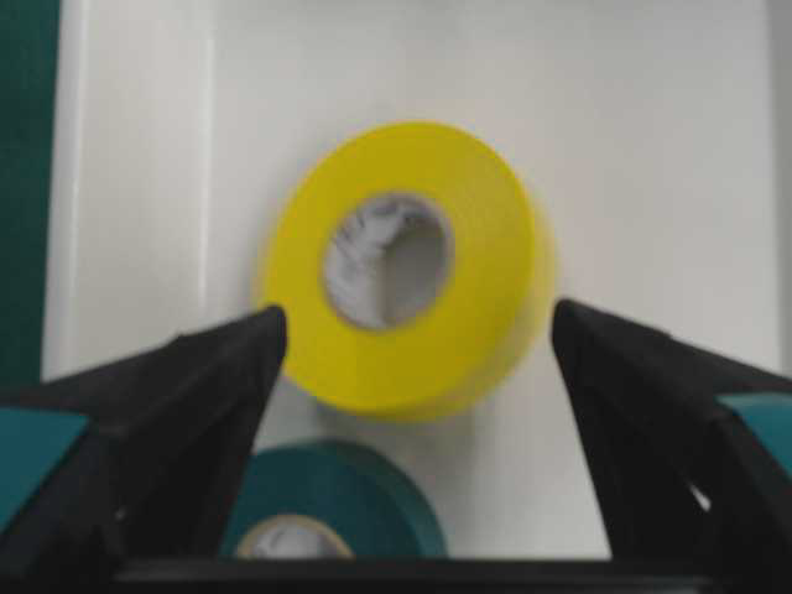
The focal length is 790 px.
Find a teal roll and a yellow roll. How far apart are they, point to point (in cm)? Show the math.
Teal roll: at (334, 483), depth ≈ 19.4 cm
Yellow roll: at (425, 368), depth ≈ 16.9 cm
Gap in the image plane ≈ 3.7 cm
Depth gap = 19.4 - 16.9 = 2.5 cm
Straight-line distance = sqrt(gap in the image plane^2 + depth gap^2) = sqrt(3.7^2 + 2.5^2) = 4.5 cm
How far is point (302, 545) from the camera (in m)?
0.207
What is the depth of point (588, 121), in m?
0.205
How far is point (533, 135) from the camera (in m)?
0.209
